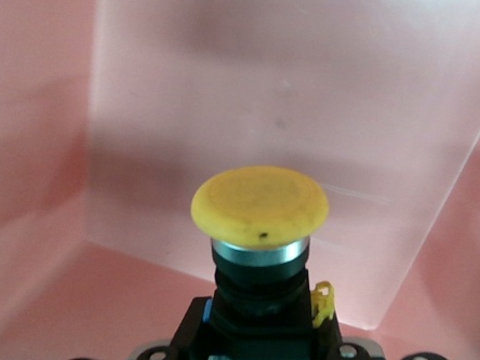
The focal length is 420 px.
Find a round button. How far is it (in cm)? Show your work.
Pixel: (264, 207)
Endpoints: (191, 207), (328, 207)
Size in the image = 328 − 191 = 137 px
Physical size ≈ 4.3 cm
Depth = focal length × physical size ÷ size in the image = 420 × 4.3 ÷ 137 = 13.2 cm
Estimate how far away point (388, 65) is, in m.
0.228
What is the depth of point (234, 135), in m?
0.260
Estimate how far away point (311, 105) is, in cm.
24.4
